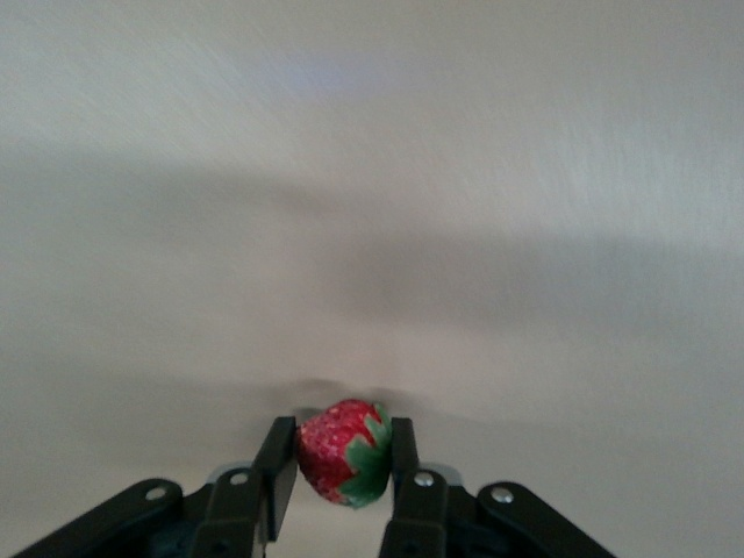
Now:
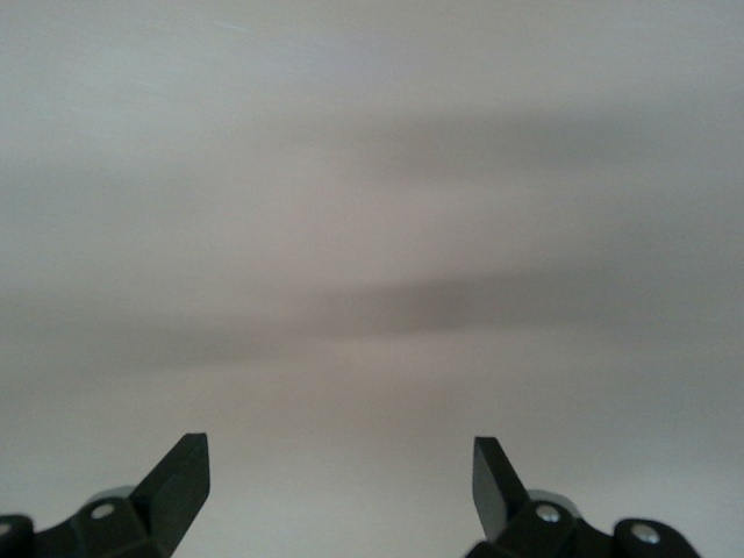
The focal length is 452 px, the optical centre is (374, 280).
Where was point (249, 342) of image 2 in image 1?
out of view
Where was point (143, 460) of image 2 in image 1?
out of view
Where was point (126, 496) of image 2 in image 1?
on the gripper
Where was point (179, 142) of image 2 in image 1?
out of view
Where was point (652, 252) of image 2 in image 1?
[33, 438]
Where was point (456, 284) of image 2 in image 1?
out of view
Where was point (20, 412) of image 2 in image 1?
out of view
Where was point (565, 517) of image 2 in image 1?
on the gripper
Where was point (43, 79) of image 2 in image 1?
out of view
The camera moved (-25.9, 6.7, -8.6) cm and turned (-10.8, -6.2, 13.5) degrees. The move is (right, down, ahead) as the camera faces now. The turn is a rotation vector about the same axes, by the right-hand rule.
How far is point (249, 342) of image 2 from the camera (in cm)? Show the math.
Match in image 1: out of view, so can't triangulate
Estimated depth ≈ 28.9 cm
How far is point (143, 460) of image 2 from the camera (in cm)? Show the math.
Match in image 1: out of view, so can't triangulate
Estimated depth ≈ 32.7 cm
